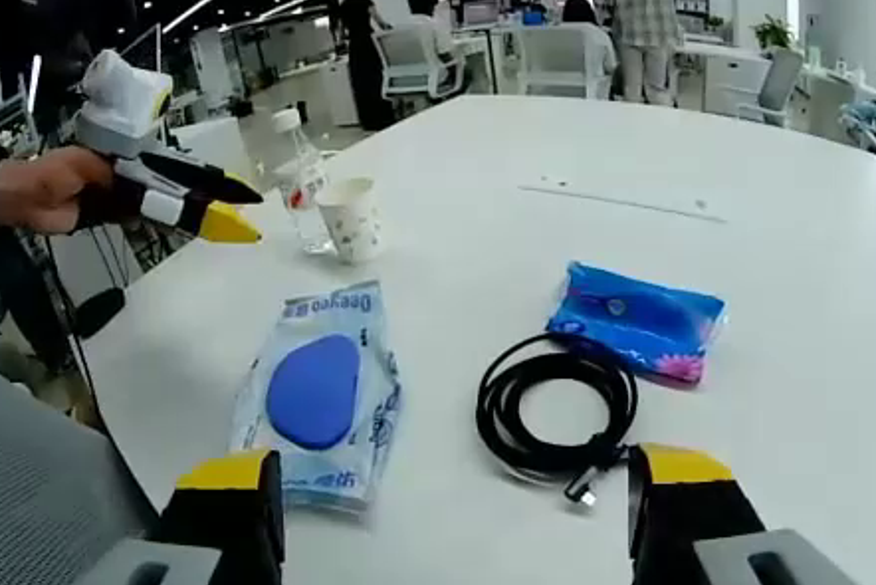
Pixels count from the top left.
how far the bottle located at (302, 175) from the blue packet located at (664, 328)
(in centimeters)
38.8 cm
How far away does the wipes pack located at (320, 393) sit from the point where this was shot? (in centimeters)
29.2 cm
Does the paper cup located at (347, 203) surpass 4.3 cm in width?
Yes
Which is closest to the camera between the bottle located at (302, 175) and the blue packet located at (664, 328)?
The blue packet
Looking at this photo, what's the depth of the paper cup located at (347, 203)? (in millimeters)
408 mm
